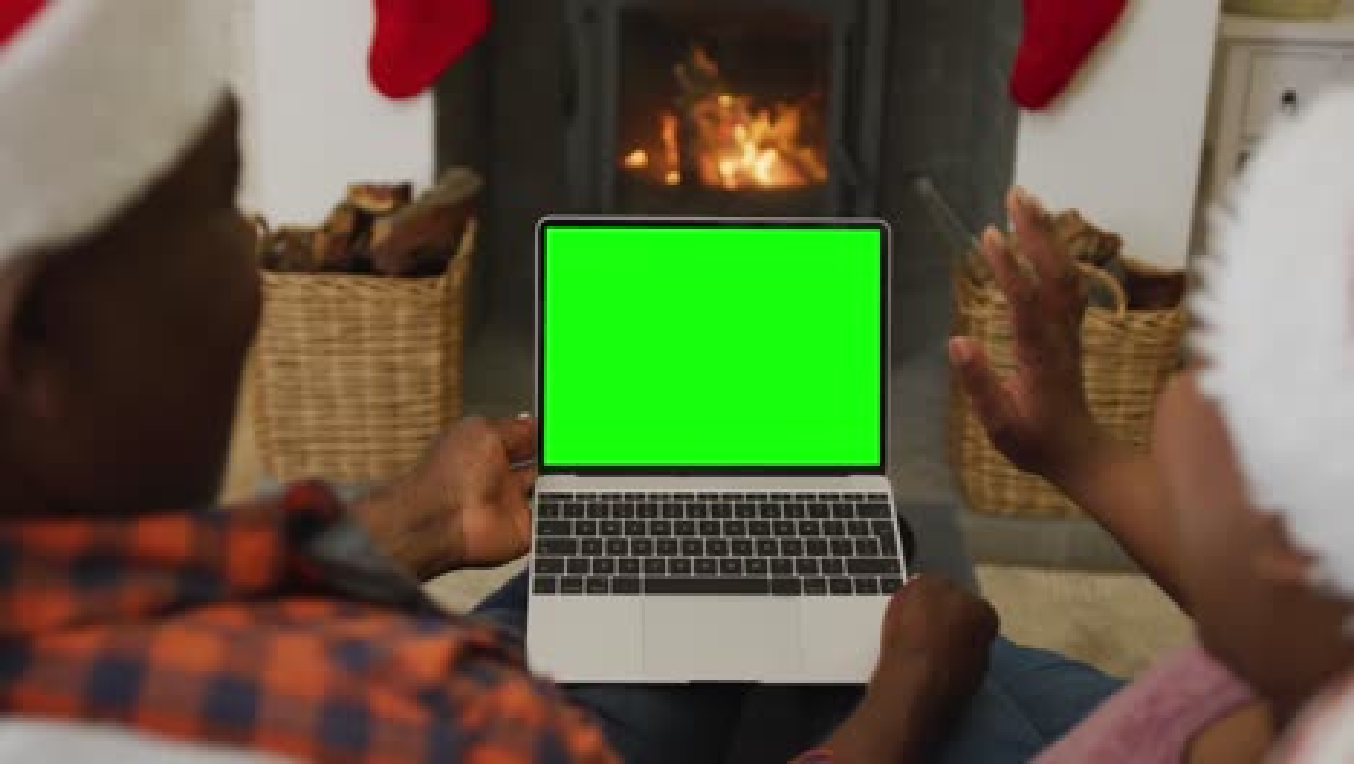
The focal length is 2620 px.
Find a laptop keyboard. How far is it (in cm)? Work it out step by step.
Pixel: (716, 545)
Edges: (536, 545), (895, 545)
Apparent span = 895 - 536 = 359 px
Physical span ~ 27.0 cm
Distance from the camera = focal length * physical span / apparent span = 2620 * 27.0 / 359 = 197.0 cm
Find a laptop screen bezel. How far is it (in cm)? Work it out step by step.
Pixel: (716, 224)
Edges: (536, 322), (889, 340)
Apparent span = sqrt((889 - 536)**2 + (340 - 322)**2) = 353 px
Physical span ~ 27.4 cm
Distance from the camera = focal length * physical span / apparent span = 2620 * 27.4 / 353 = 203.4 cm
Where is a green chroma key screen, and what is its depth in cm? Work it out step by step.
Pixel: (713, 345)
Edges: (542, 345), (883, 348)
Apparent span = sqrt((883 - 542)**2 + (348 - 345)**2) = 341 px
Physical span ~ 26.6 cm
Distance from the camera = focal length * physical span / apparent span = 2620 * 26.6 / 341 = 204.4 cm
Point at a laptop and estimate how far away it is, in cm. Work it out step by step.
Pixel: (713, 450)
Edges: (707, 681), (713, 218)
Apparent span = sqrt((713 - 707)**2 + (681 - 218)**2) = 463 px
Physical span ~ 36.0 cm
Distance from the camera = focal length * physical span / apparent span = 2620 * 36.0 / 463 = 203.7 cm
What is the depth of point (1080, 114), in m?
2.948
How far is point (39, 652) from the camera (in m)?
1.290
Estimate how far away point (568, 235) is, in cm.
203.2
